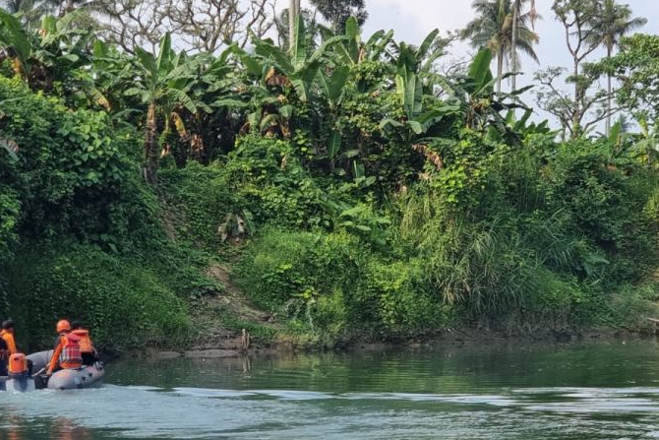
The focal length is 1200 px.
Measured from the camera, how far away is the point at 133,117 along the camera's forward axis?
92.0ft

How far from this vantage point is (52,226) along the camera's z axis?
78.9 feet

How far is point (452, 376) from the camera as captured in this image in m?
18.7

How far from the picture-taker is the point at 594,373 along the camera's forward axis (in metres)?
18.7

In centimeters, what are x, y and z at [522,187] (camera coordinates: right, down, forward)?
(496, -83, 3049)

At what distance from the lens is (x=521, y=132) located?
1282 inches

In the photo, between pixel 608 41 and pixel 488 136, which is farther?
pixel 608 41

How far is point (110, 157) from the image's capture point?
78.4 ft

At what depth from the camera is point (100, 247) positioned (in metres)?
24.9

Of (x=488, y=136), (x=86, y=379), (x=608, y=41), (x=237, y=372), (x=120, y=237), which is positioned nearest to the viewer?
(x=86, y=379)

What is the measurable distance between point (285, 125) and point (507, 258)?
6.09 meters

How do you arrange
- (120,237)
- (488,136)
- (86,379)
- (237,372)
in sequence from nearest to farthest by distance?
(86,379) < (237,372) < (120,237) < (488,136)

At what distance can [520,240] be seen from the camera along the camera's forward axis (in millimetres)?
29267

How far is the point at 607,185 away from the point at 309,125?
30.7ft

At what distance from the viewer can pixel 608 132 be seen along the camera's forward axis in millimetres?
33957

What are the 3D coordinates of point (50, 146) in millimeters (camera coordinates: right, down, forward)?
(-5314, -1411, 23101)

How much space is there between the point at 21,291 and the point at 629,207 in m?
17.5

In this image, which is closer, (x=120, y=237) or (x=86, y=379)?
(x=86, y=379)

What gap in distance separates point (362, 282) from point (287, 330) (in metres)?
2.00

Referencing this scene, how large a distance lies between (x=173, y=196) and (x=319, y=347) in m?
5.27

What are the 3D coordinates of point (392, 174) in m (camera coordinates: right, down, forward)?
(1.54, -1.09, 28.87)

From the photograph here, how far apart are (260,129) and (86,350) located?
11745mm

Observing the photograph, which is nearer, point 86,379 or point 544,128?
point 86,379
